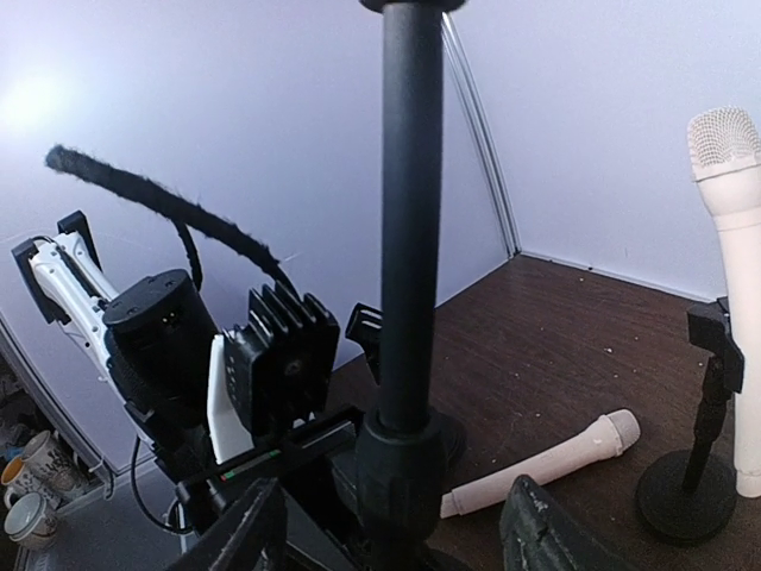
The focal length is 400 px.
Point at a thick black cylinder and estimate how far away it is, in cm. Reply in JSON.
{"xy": [413, 71], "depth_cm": 6.6}
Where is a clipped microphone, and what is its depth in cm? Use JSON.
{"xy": [722, 136], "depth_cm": 14.5}
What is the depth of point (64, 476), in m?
0.556
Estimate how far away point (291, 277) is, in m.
0.713
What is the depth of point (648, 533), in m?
0.273
